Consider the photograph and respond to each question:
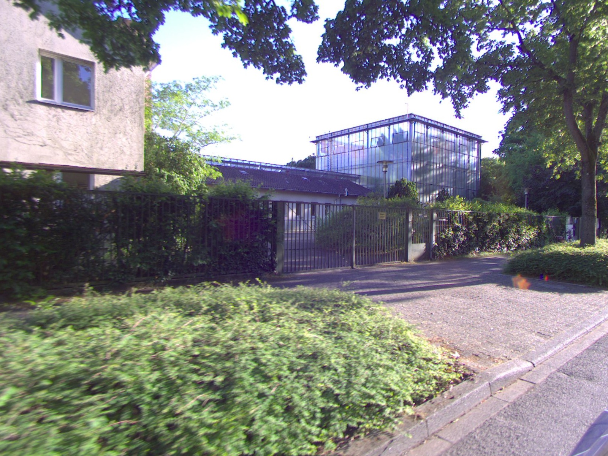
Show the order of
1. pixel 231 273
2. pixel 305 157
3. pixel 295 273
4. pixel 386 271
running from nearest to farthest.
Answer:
1. pixel 231 273
2. pixel 295 273
3. pixel 386 271
4. pixel 305 157

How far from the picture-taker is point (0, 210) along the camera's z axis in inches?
220

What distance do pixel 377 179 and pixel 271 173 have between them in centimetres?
1357

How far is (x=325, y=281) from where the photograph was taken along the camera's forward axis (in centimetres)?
812

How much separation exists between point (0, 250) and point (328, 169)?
43.1 metres

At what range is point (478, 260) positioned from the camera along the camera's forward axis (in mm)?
12641

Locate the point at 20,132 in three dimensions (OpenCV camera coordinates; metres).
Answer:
(-7.41, -2.39, 10.04)

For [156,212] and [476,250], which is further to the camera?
[476,250]

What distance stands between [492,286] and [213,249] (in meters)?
6.05

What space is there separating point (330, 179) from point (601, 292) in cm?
3198

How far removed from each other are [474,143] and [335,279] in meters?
43.9

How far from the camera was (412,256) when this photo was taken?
11861 millimetres

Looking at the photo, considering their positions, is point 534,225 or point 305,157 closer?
point 534,225

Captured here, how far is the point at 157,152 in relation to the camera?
1294 centimetres

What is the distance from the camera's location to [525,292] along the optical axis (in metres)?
7.39

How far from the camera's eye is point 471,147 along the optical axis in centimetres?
4543

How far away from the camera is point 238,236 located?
8.28m

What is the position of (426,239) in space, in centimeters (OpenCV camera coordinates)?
(429, 37, 1302)

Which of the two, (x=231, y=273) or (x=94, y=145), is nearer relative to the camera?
(x=231, y=273)

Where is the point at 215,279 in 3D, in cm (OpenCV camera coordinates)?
(-178, 100, 766)

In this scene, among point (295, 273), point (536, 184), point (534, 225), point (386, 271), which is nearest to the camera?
point (295, 273)

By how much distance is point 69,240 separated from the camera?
20.1ft

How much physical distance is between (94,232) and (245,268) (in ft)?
9.60
